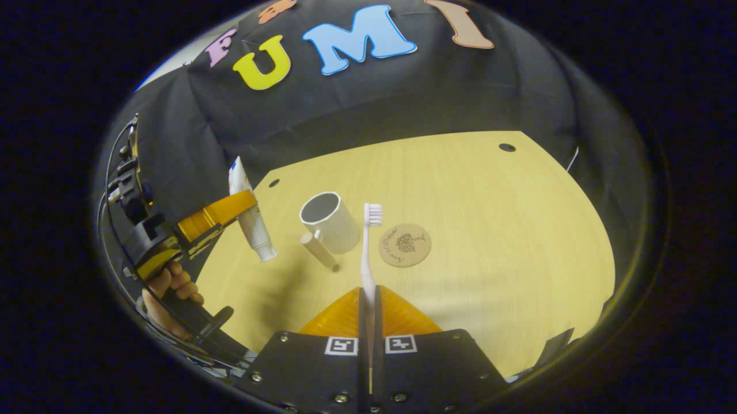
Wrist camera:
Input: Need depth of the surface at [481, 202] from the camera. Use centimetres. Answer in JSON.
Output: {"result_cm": 29.1}
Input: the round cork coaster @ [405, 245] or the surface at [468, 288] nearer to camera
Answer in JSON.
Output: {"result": "surface at [468, 288]"}
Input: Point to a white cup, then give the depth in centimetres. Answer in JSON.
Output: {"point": [329, 221], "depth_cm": 24.4}
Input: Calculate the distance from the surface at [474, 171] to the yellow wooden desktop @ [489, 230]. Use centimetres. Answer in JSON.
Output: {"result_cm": 18.8}
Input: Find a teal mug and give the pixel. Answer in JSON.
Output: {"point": null}
